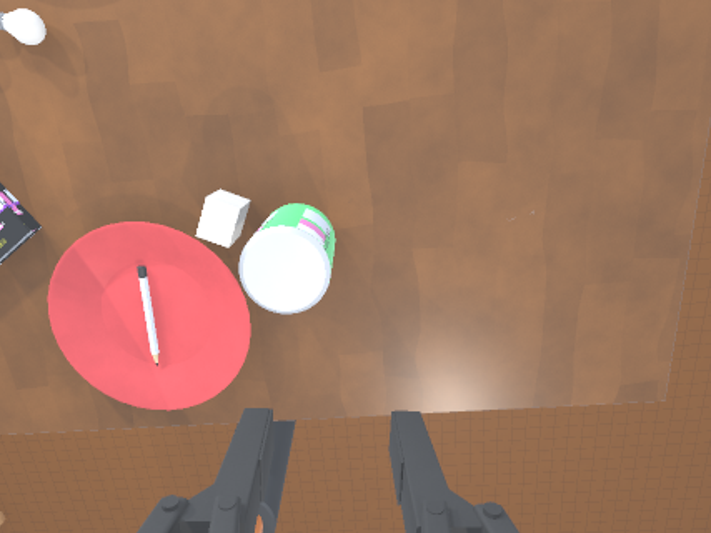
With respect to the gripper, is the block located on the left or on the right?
left

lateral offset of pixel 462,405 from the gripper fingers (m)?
0.144 right

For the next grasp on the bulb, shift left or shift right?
left

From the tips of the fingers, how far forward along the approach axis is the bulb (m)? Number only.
0.306

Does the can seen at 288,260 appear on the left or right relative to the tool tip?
left

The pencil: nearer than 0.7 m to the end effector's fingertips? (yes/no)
Yes.

